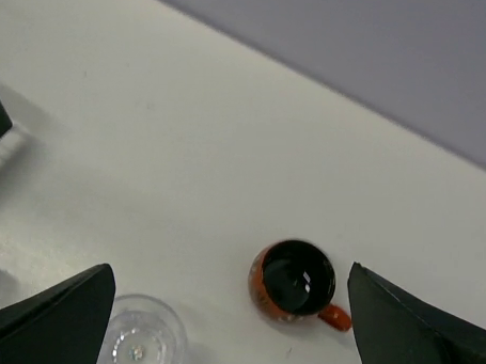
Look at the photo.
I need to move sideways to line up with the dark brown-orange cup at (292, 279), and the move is 5.3 centimeters to the right.
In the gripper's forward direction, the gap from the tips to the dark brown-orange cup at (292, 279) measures 15.2 centimeters.
